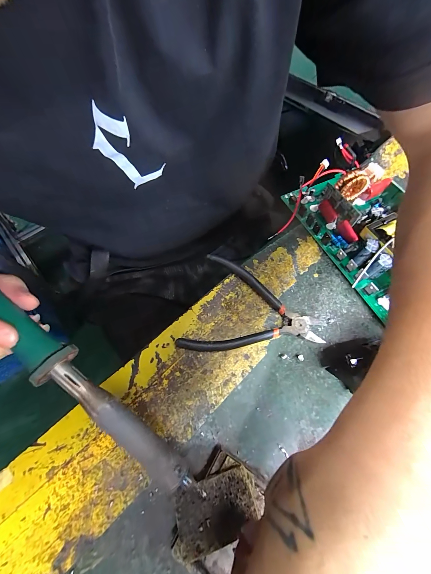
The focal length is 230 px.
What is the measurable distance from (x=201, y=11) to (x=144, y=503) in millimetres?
342

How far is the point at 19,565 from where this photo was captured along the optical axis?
0.566ft

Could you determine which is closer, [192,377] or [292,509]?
[292,509]

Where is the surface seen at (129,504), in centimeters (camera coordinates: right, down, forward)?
(-6.9, 17.5, 18.9)

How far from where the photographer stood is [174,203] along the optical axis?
0.969 feet

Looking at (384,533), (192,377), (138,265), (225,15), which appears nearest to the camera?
(384,533)

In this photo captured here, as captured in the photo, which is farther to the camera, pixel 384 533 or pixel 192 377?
pixel 192 377

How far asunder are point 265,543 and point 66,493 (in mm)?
178

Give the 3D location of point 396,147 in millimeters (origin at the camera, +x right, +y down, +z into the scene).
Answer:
(281, -216, 365)

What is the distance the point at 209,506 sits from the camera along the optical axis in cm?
17.2

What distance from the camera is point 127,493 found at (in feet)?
0.629

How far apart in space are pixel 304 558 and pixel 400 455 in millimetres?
53

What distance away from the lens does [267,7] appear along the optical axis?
0.445 ft

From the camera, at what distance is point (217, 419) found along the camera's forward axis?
0.215 metres

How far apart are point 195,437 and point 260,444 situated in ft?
0.189

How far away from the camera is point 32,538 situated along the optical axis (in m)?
0.179

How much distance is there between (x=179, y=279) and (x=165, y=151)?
0.614 feet

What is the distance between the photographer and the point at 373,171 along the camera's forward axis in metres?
0.301

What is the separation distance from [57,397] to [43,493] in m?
0.863

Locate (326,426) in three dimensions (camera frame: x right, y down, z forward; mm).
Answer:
(99, 126, 210)

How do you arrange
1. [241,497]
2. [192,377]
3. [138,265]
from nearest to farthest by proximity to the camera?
1. [241,497]
2. [192,377]
3. [138,265]

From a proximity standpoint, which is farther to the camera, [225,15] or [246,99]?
[246,99]

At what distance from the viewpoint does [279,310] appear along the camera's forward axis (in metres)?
0.252
